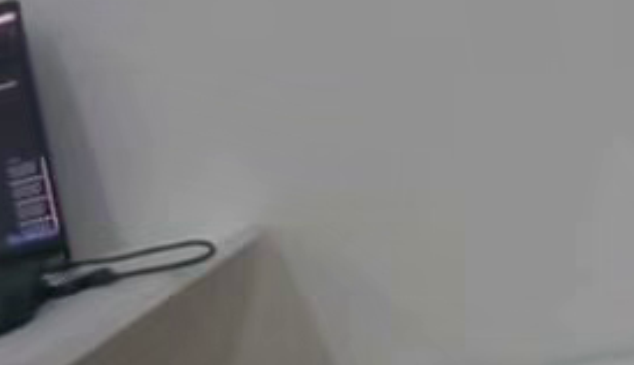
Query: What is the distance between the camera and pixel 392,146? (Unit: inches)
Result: 28.4
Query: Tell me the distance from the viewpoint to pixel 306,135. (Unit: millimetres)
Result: 747
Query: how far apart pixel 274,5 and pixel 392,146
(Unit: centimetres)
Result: 17.1
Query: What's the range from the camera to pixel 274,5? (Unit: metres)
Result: 0.736
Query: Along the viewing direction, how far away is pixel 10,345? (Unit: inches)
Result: 20.3
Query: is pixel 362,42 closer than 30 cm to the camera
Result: no
